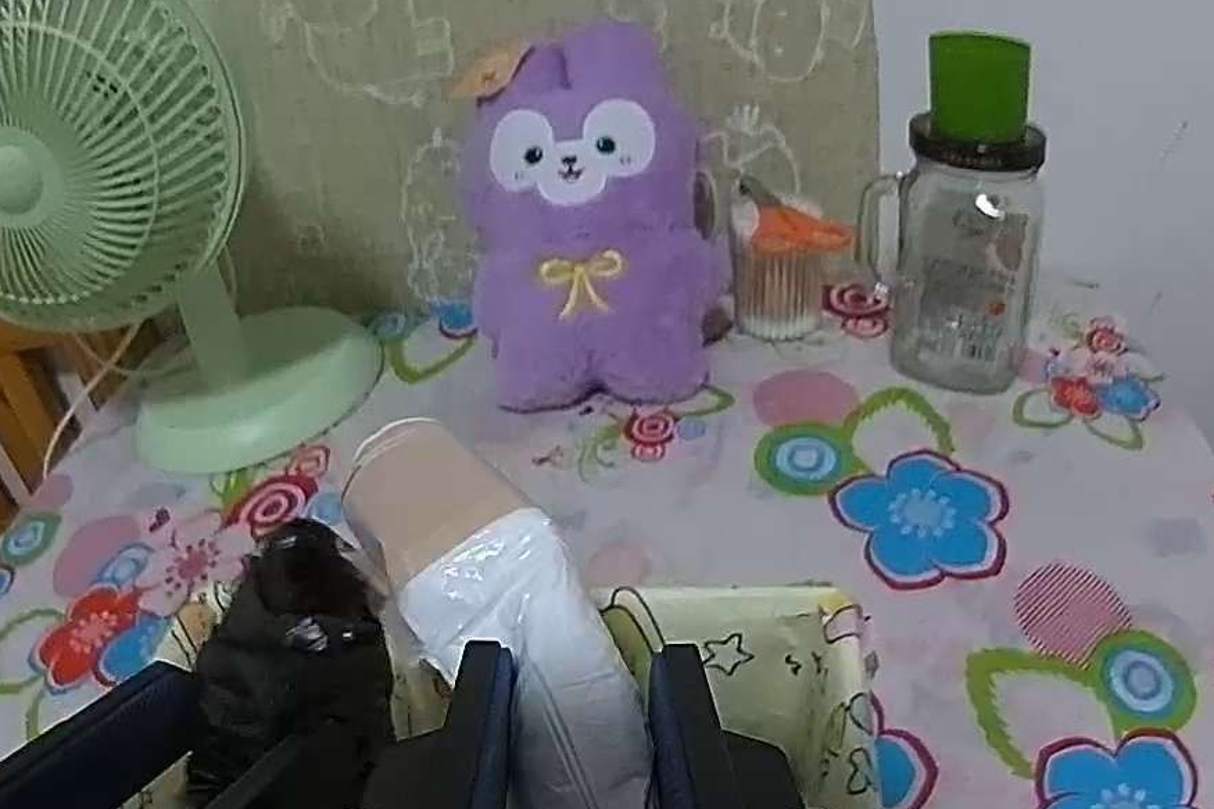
- To fill a windowsill from end to end, which would you need a smaller number of, the purple plush or the green lid?
[a] the green lid
[b] the purple plush
- b
- A case fits the purple plush snugly. Would there be room to spare if the green lid were put in it instead?
[a] yes
[b] no
- a
- If one person said the green lid is left of the green desk fan and another said the green desk fan is left of the green lid, which claim would be wrong, the first claim or the second claim?
[a] the second claim
[b] the first claim
- b
- If this photo were flipped top-to-bottom, on which side of centre would the green desk fan be: left or right?
[a] left
[b] right
- a
- Which side should I shove the green lid from, right or left, so it slides out of the frame across the closer side edge?
[a] left
[b] right
- a
